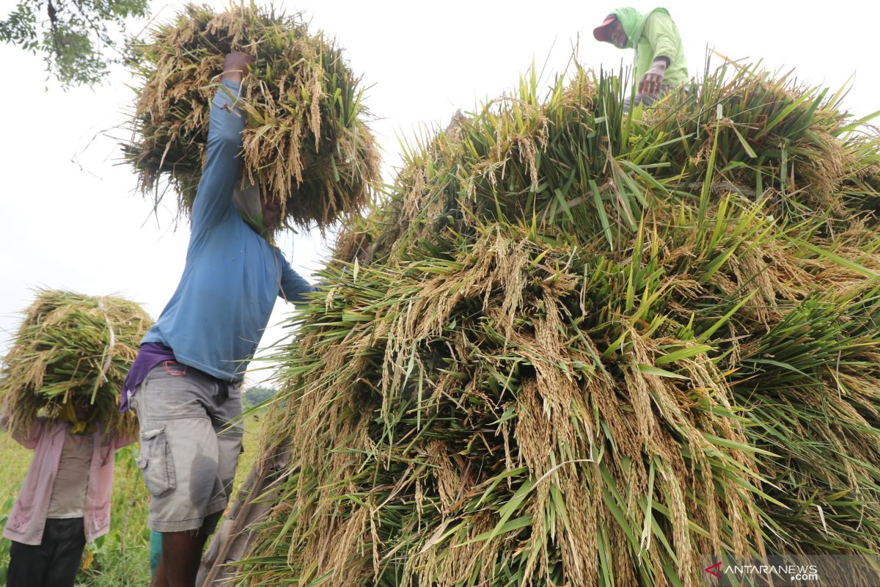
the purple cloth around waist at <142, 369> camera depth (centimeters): 202.5
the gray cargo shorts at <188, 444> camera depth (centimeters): 193.9
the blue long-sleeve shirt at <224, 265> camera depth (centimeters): 213.5
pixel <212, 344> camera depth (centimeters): 206.9
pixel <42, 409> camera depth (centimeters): 281.4
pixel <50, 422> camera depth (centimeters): 291.8
